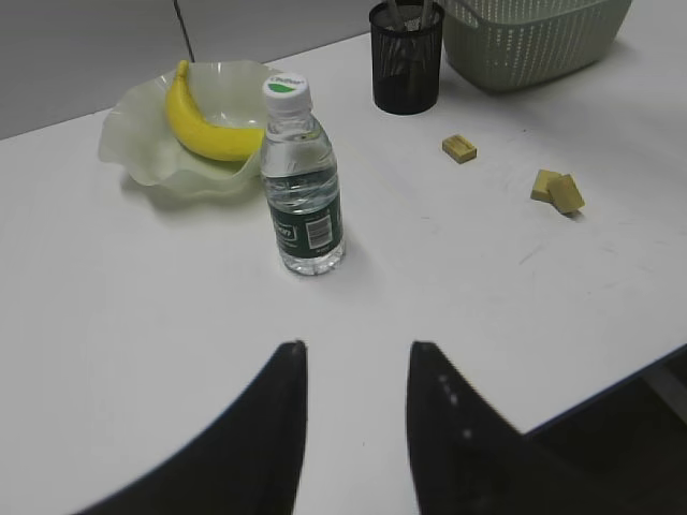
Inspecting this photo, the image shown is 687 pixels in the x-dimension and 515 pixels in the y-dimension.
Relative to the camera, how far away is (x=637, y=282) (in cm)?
42.6

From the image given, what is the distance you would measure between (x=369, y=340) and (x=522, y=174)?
0.24 meters

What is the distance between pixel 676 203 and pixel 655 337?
157 millimetres

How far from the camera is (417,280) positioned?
44.3 centimetres

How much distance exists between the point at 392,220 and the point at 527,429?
216 mm

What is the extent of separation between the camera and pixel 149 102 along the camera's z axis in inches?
23.14

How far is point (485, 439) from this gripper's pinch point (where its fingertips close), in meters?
0.04

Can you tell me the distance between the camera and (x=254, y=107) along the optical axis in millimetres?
617

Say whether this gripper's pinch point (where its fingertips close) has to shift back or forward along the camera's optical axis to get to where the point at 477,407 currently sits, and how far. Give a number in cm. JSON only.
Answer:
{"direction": "back", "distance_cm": 3.1}

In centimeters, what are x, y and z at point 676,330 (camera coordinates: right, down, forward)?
(24.6, 6.9, 39.4)

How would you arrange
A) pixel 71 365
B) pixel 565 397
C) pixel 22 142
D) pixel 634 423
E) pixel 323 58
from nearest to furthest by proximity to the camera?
pixel 565 397, pixel 71 365, pixel 22 142, pixel 323 58, pixel 634 423

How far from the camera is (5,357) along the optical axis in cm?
41.9

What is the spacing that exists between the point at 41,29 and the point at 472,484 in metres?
0.67

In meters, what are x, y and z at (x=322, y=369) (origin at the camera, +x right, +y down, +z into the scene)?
(-0.016, 0.098, 0.392)

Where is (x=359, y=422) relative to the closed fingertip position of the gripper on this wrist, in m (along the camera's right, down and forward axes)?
(0.008, 0.091, 0.243)

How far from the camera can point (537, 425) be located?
353mm

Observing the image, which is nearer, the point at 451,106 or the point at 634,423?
the point at 451,106

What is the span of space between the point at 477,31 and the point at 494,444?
1.894 ft

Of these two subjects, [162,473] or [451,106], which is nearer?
[162,473]

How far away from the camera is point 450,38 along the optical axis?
639 millimetres

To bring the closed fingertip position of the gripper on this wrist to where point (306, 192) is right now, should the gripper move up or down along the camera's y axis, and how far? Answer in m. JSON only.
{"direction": "up", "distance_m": 0.069}

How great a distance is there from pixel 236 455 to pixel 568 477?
44mm

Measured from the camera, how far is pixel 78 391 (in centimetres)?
39.5

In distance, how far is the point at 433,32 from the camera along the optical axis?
0.55 metres

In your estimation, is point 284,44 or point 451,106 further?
point 284,44

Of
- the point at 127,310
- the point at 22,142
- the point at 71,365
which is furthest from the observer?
the point at 22,142

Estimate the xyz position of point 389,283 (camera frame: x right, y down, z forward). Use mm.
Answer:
(38, 39, 443)
